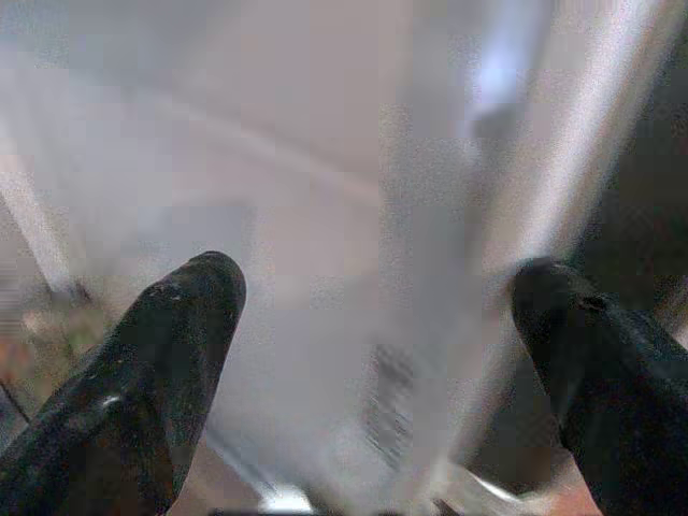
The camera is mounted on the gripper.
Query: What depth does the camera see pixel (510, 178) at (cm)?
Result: 9.5 cm.
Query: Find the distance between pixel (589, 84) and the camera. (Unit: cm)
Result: 8.1 cm.
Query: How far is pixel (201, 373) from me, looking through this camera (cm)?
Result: 7.6 cm.
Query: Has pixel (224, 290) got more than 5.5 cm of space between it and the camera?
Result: Yes.
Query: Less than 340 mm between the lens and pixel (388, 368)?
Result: Yes.
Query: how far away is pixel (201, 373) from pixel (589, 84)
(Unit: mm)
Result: 87 mm.
